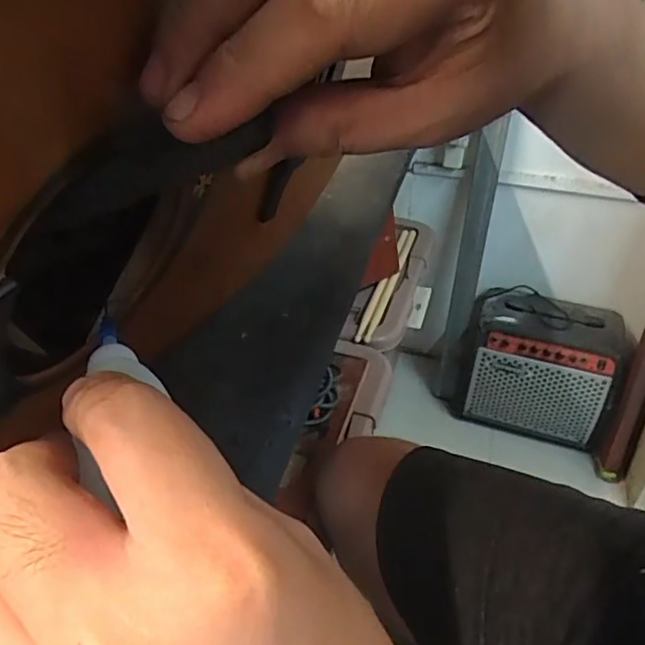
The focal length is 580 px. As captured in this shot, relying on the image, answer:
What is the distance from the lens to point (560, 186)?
1.136 m

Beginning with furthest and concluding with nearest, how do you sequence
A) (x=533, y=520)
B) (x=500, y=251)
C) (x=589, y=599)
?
(x=500, y=251) → (x=533, y=520) → (x=589, y=599)

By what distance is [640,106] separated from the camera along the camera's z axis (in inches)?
11.06

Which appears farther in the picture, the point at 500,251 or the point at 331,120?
the point at 500,251

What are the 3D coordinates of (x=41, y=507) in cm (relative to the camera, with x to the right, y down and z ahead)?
(-6.0, 3.9, 12.2)

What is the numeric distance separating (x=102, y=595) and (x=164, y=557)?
0.013 meters

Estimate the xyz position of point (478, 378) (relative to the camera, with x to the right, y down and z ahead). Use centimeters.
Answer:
(35.1, 12.7, 130.1)

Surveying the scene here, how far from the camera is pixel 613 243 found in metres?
1.271

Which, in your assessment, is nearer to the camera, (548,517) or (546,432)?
(548,517)

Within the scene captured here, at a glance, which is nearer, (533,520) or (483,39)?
(483,39)

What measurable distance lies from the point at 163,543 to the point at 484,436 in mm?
1325

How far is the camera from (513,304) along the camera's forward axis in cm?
129.4

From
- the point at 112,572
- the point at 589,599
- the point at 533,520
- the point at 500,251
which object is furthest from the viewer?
the point at 500,251

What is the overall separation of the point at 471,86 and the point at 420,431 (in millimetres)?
1231

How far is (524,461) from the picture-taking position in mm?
1342

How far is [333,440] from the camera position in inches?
31.89

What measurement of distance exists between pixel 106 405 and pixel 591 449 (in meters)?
1.303

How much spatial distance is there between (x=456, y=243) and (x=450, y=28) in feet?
3.519

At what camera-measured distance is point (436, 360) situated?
1.510 meters

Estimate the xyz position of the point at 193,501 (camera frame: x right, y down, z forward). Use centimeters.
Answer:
(-2.6, 3.7, 11.9)

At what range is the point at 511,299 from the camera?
4.272 feet

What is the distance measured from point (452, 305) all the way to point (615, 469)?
491 mm

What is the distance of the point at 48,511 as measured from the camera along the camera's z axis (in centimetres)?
12.2
